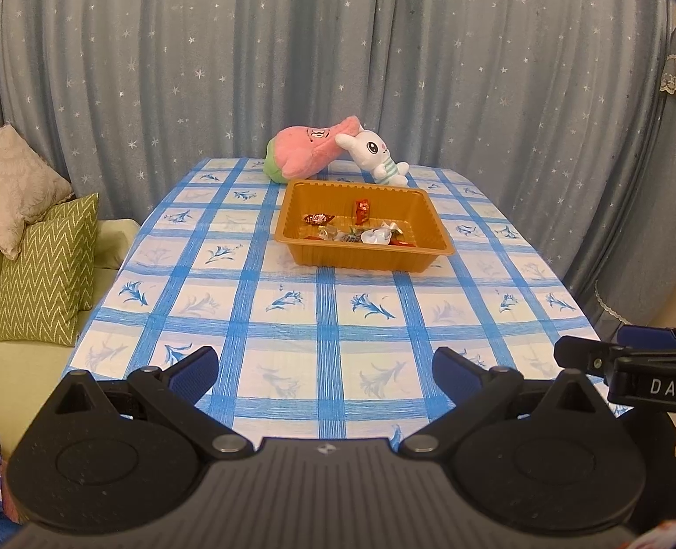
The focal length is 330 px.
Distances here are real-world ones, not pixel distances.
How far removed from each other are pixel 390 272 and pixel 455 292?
0.11 meters

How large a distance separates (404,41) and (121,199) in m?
1.10

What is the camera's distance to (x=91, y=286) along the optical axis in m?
0.82

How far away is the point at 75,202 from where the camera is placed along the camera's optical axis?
79.7 cm

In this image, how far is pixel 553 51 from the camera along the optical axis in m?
0.75

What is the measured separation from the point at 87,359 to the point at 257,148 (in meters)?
0.79

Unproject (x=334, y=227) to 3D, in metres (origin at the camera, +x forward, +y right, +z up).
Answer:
(0.568, -0.006, 0.081)

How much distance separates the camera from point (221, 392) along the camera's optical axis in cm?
32.7

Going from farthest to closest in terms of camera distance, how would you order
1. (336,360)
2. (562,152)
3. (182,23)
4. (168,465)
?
(562,152) → (182,23) → (336,360) → (168,465)

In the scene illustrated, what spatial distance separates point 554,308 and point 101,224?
49.78 inches

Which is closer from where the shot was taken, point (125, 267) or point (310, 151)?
point (125, 267)

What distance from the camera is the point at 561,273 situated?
1.23 m

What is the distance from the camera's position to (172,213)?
23.95 inches

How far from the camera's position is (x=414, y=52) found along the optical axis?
751mm

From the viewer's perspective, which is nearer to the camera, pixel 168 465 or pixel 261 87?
pixel 168 465

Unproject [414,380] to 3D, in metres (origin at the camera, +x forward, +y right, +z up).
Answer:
(0.365, 0.090, -0.125)

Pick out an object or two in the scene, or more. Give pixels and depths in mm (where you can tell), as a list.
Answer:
- green zigzag cushion [44, 273]: 639 mm
- beige cushion [14, 185]
- long table [334, 317]: 439 mm
- white rabbit [375, 156]: 695 mm
- pale green sofa [9, 356]
- pink plush [306, 148]: 698 mm

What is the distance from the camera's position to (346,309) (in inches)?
17.79
